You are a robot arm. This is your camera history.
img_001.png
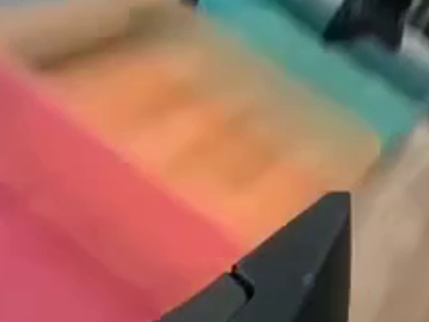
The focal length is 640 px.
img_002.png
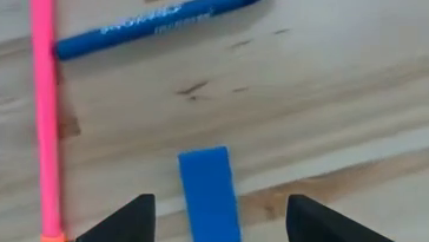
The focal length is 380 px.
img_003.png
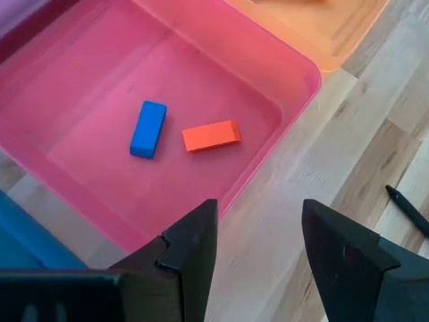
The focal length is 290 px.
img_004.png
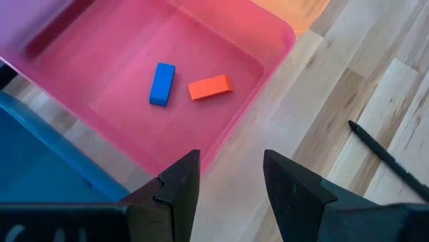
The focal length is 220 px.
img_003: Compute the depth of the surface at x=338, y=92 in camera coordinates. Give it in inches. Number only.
11.2

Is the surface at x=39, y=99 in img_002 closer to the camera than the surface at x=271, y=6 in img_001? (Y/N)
Y

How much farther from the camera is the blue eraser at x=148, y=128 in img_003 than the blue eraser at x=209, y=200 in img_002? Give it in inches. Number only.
3.7

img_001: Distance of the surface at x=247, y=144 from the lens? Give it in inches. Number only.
22.2

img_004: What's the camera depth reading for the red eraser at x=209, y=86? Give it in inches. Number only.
9.9

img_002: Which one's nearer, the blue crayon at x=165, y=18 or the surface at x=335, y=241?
surface at x=335, y=241

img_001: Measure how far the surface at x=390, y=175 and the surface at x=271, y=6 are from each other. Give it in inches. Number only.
11.4

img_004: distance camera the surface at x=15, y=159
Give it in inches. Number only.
9.2

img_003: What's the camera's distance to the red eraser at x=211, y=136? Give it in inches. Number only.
10.1

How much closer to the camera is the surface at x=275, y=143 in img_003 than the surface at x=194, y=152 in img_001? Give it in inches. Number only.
10.7

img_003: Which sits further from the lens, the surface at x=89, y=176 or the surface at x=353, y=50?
surface at x=353, y=50

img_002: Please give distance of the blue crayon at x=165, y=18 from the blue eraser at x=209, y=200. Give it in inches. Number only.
3.0

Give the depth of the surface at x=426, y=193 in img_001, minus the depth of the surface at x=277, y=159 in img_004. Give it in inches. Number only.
20.3

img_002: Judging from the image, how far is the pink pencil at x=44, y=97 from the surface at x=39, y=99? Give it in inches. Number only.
0.1

